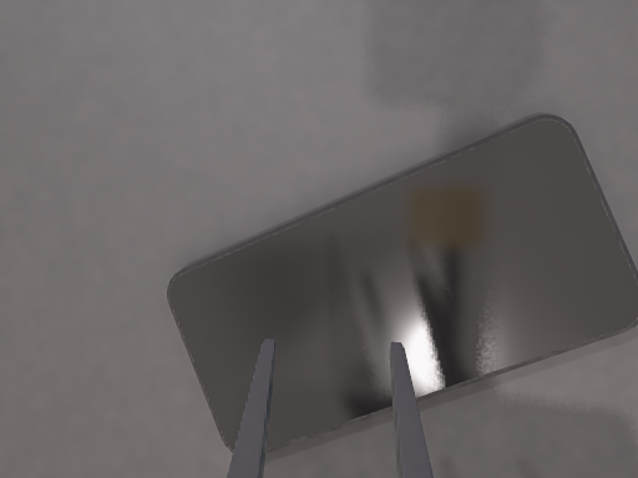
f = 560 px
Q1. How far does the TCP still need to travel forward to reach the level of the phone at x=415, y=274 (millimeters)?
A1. About 56 millimeters.

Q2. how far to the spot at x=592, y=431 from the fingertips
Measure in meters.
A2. 0.113 meters.

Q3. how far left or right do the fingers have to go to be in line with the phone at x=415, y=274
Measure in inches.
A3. It comes to 1.0 inches right.

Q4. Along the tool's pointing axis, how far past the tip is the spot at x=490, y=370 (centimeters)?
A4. 3.4 centimeters forward.

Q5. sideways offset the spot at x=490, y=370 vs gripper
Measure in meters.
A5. That's 0.050 meters right.

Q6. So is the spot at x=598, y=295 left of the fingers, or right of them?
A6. Right, no doubt.

